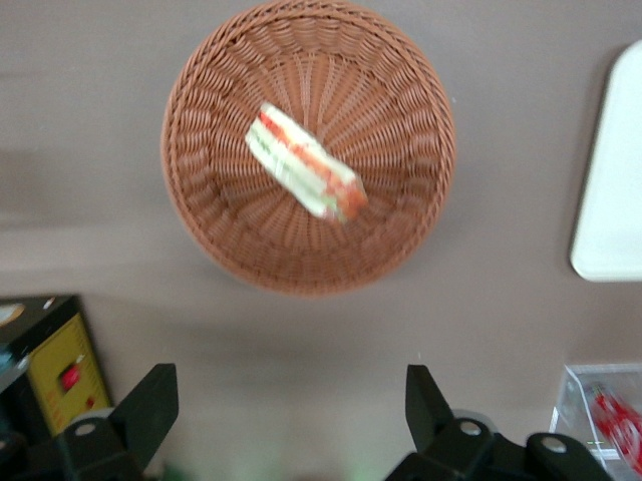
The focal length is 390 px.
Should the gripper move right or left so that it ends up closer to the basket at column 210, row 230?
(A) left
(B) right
A
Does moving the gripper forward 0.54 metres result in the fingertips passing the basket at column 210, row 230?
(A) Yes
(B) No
A
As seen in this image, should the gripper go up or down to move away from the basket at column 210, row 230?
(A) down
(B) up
A
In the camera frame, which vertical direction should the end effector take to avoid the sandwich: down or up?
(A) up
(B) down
B
